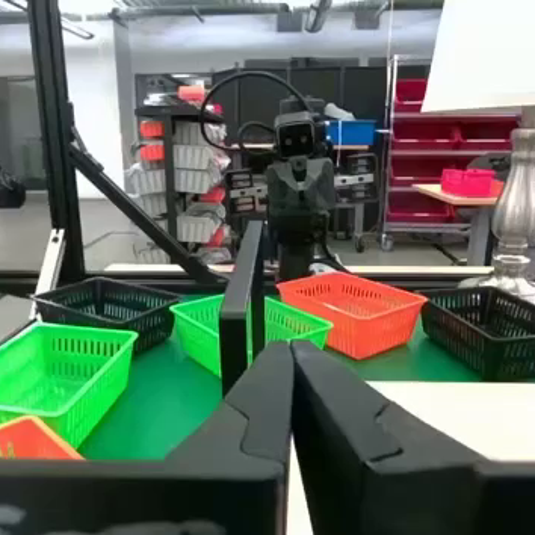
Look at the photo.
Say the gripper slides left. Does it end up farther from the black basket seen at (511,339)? Yes.
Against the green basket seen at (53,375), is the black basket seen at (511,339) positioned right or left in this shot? Right.
